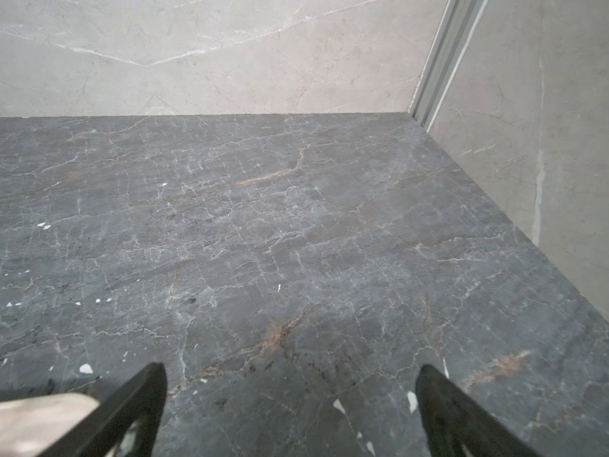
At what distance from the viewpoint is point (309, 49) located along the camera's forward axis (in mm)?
382

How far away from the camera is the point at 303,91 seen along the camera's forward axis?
41.7 centimetres

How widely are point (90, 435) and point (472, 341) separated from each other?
0.222 meters

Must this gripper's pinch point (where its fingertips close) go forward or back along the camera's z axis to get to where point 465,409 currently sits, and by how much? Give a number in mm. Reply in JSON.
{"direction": "back", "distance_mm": 23}

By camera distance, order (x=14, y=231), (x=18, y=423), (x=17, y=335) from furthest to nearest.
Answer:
(x=14, y=231) > (x=17, y=335) > (x=18, y=423)

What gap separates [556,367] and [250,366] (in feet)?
0.700

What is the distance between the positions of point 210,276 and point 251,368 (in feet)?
0.251

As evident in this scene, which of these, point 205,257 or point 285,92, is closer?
point 205,257

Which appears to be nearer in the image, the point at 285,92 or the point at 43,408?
the point at 43,408

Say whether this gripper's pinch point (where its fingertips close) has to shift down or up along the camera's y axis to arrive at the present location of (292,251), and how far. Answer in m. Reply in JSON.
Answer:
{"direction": "up", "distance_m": 0.032}

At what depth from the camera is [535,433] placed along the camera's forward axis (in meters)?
0.160

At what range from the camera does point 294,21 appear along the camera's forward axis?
355 millimetres

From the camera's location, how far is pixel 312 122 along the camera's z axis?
39.6cm

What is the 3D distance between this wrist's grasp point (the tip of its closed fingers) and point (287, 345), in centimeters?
8.8

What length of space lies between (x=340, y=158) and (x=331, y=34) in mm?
183

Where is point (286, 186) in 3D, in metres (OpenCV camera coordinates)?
(-0.021, -0.044, 0.291)

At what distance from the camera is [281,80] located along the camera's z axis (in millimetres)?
400

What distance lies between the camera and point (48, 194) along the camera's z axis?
25.3 cm

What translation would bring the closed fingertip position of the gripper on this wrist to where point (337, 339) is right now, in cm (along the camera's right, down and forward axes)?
(2.7, 2.3, 9.0)

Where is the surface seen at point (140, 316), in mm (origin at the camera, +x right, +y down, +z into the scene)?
(-120, 60, 182)

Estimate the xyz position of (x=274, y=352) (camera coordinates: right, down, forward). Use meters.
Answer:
(-0.021, 0.079, 0.175)

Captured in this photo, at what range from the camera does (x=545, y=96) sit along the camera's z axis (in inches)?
12.03

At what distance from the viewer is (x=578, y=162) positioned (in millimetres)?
282

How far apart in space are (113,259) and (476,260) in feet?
1.059

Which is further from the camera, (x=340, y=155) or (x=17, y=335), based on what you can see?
(x=340, y=155)

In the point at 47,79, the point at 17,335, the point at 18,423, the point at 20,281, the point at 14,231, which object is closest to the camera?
the point at 18,423

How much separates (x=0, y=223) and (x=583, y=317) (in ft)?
1.668
